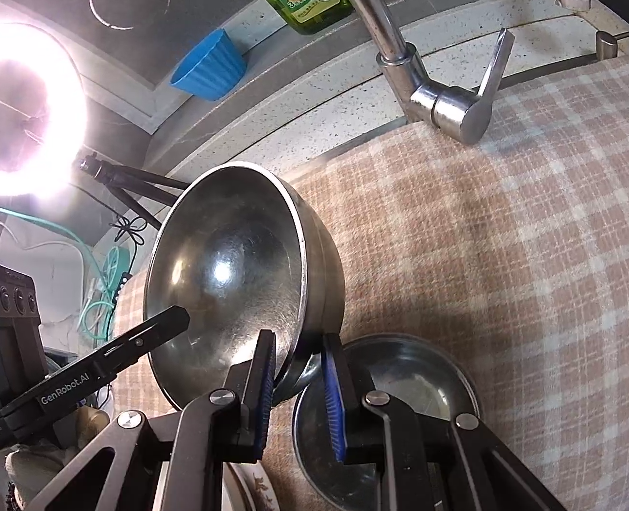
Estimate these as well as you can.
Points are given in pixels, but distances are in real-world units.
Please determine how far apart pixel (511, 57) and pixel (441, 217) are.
Approx. 10.0 inches

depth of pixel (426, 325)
Approx. 7.6 inches

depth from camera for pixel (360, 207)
Approx. 10.0 inches

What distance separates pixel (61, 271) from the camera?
Approx. 21.6 inches

